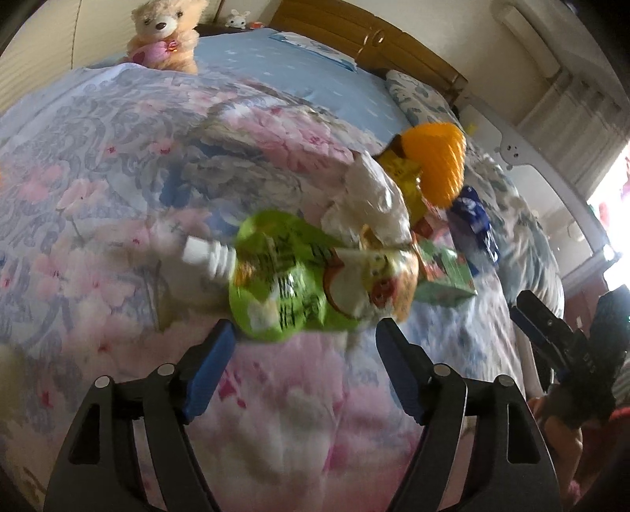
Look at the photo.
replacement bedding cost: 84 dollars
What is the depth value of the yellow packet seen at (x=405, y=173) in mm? The yellow packet seen at (x=405, y=173) is at a depth of 186 mm.
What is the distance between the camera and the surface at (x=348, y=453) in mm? The surface at (x=348, y=453) is at a depth of 102 mm.
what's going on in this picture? a black gripper is reaching toward a green pouch with a white cap, which lies with some other packaging on a flowery bed in a bedroom.
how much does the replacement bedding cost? 84 dollars
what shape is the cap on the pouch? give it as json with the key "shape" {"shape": "cylindrical"}
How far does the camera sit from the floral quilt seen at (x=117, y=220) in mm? From where the picture was taken, the floral quilt seen at (x=117, y=220) is about 124 mm away.
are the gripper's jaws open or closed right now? open
